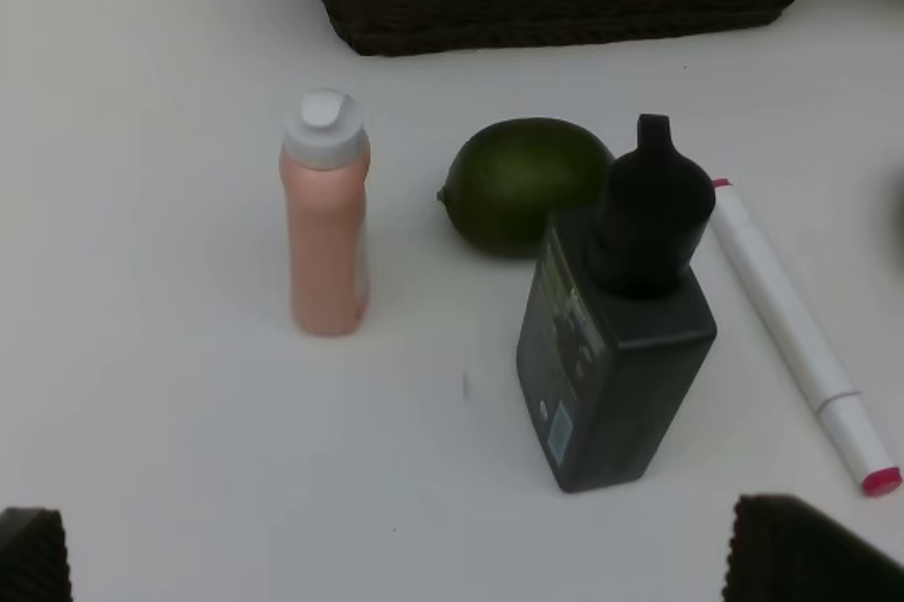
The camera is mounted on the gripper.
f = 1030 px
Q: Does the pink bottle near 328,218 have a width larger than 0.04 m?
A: nope
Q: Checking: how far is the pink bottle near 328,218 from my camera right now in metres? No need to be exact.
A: about 0.37 m
